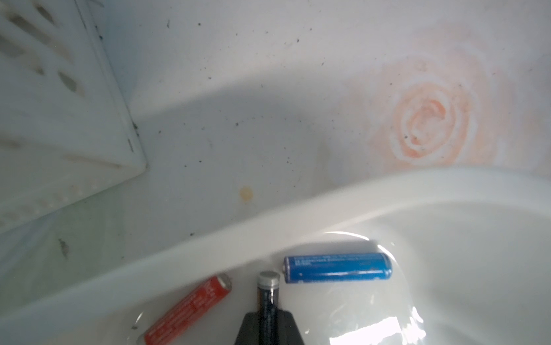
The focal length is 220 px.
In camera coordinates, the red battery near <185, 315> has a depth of 3.4 in.
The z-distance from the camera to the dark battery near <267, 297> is 3.3 in.
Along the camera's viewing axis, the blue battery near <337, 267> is 3.4 in out.
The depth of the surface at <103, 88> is 3.4 in.
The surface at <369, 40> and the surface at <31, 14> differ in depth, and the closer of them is the surface at <31, 14>.
